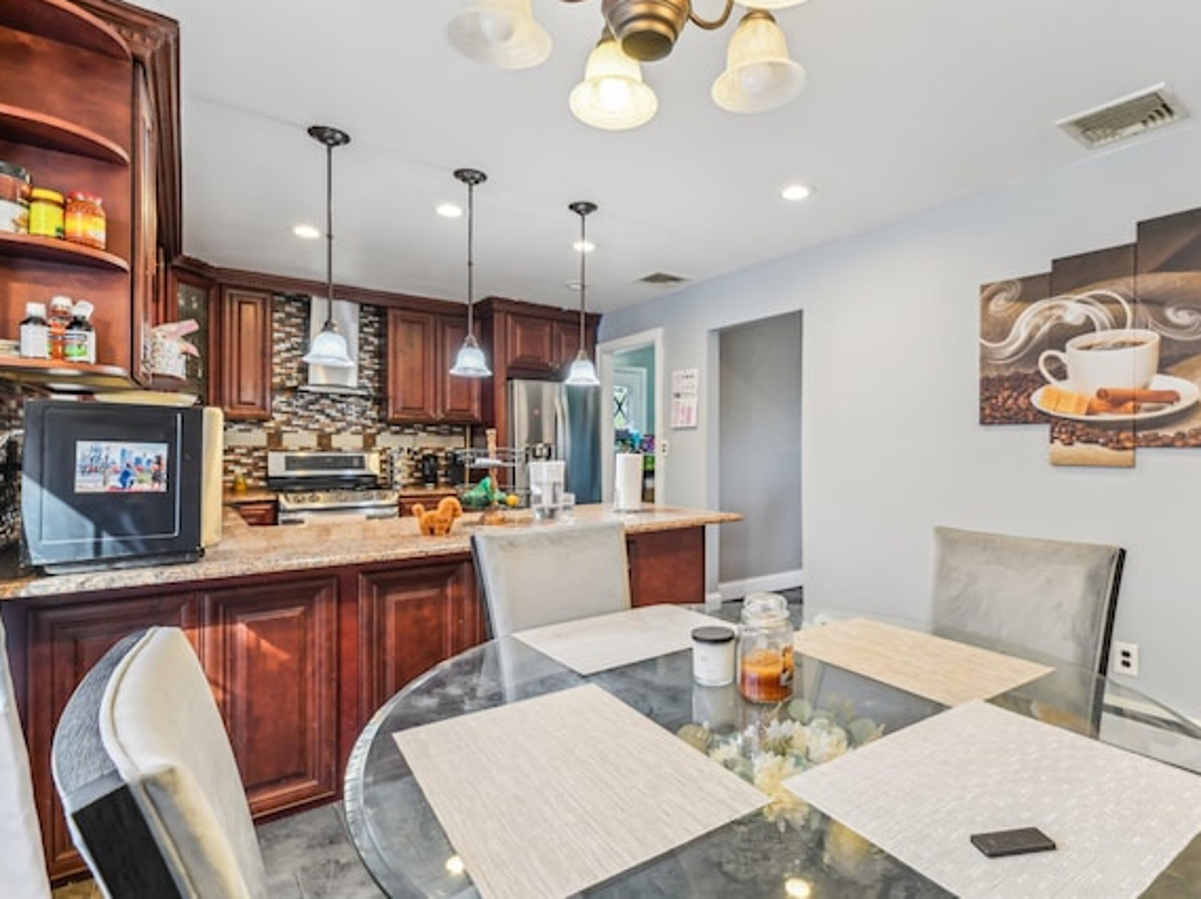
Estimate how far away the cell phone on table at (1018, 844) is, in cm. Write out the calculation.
Edge pixels: (974, 847), (1050, 838)
Real span ~ 8.7 cm
Apparent span = sqrt((1050 - 974)**2 + (847 - 838)**2) = 77 px
Focal length ~ 650 px
Depth = focal length * real span / apparent span = 650 * 8.7 / 77 = 73.4 cm
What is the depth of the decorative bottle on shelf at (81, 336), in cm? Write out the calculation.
Edge pixels: (81, 300), (81, 363)
Real span ~ 16.7 cm
Apparent span = 363 - 300 = 63 px
Depth = focal length * real span / apparent span = 650 * 16.7 / 63 = 172.3 cm
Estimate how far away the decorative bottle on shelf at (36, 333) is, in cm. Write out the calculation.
Edge pixels: (34, 301), (34, 358)
Real span ~ 14.5 cm
Apparent span = 358 - 301 = 57 px
Depth = focal length * real span / apparent span = 650 * 14.5 / 57 = 165.4 cm
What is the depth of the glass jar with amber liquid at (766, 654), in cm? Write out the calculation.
Edge pixels: (766, 592), (766, 704)
Real span ~ 20.1 cm
Apparent span = 704 - 592 = 112 px
Depth = focal length * real span / apparent span = 650 * 20.1 / 112 = 116.7 cm
